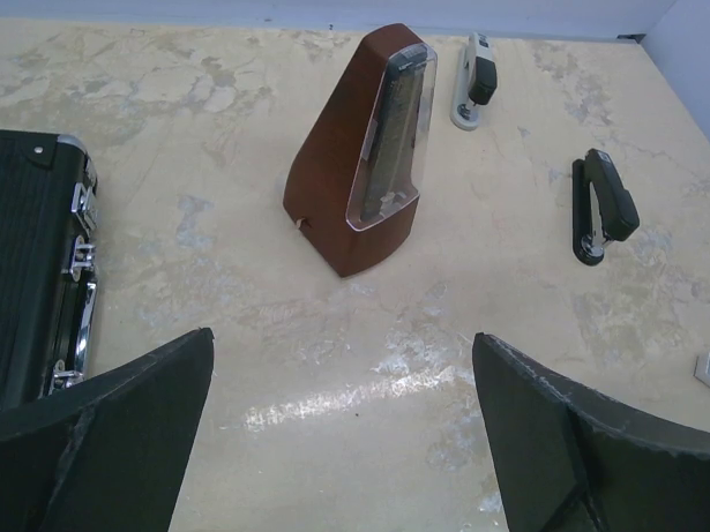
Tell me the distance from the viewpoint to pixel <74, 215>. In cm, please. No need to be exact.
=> 34cm.
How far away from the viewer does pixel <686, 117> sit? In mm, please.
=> 686mm.
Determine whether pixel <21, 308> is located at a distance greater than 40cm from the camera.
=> No.
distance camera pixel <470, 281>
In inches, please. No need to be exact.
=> 18in.
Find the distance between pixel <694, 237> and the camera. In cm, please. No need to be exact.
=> 56cm.
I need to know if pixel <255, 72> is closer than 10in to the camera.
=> No.
